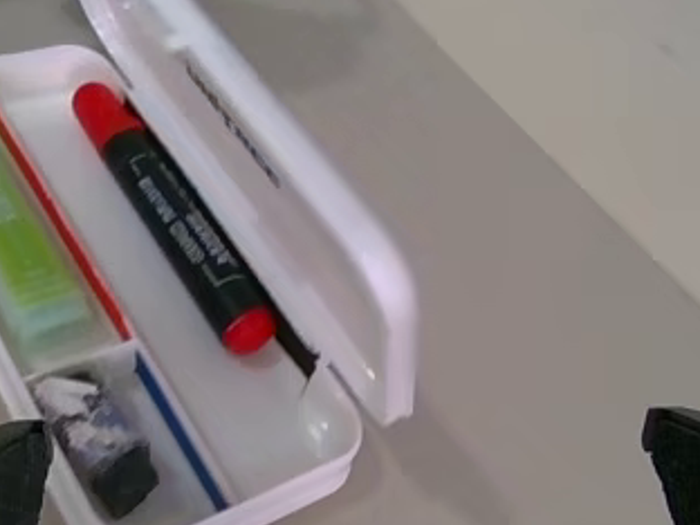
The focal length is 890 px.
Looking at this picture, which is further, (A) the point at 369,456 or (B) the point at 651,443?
(A) the point at 369,456

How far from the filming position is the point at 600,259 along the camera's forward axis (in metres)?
0.34

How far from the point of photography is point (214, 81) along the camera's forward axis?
0.811 feet

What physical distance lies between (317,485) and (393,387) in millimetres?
37

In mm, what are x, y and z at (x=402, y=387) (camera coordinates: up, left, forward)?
(-31, -13, 216)

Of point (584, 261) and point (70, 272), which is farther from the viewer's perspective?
point (584, 261)

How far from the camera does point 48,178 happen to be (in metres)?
0.29

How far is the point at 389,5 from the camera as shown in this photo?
0.41 metres

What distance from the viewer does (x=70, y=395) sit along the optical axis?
0.737 ft

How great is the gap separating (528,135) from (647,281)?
0.265 feet

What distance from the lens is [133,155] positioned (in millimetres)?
283

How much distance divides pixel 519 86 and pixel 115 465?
0.26 metres

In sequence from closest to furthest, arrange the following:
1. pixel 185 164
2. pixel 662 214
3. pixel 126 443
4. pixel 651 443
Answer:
pixel 651 443
pixel 126 443
pixel 185 164
pixel 662 214

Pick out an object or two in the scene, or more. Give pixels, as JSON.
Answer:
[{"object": "raised lid", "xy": [229, 144]}]

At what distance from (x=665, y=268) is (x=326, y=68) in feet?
0.50

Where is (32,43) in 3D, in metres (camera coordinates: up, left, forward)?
(0.081, 0.118, 0.333)

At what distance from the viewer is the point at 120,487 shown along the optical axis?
0.21 meters

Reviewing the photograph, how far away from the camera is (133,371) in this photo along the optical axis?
0.24 m
